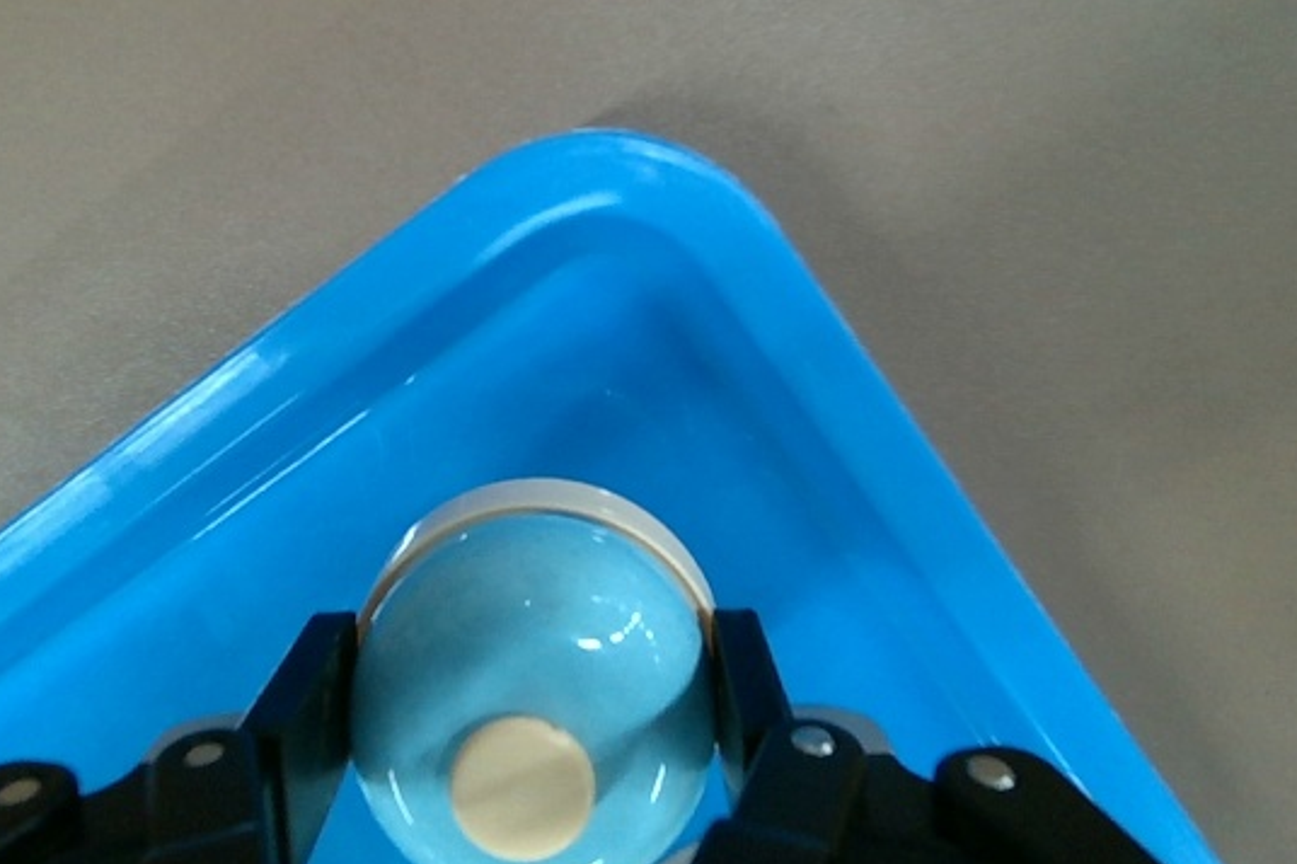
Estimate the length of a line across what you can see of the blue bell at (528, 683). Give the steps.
Physical size ≈ 5.3 cm
Endpoints: (352, 683), (712, 683)
Size in the image = 712 - 352 = 360 px
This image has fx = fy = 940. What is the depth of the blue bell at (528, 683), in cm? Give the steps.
Distance = focal length · physical size / size in the image = 940 · 5.3 / 360 = 13.8 cm
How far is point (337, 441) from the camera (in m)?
0.196
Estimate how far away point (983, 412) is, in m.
0.196
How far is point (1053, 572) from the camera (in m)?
0.202
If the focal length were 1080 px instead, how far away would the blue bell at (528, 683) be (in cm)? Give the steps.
Distance = focal length · physical size / size in the image = 1080 · 5.3 / 360 = 15.9 cm
